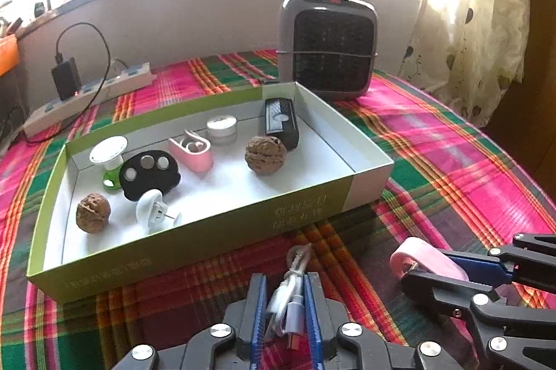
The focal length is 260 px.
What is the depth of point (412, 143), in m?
0.244
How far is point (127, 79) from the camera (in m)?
0.310
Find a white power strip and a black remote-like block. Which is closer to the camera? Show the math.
White power strip: pixel (132, 79), depth ~ 31.4 cm
Black remote-like block: pixel (280, 116), depth ~ 21.2 cm
Comparison: 21.2 < 31.4
Answer: black remote-like block
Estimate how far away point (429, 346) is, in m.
0.065
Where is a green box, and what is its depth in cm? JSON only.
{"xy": [334, 180], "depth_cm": 14.2}
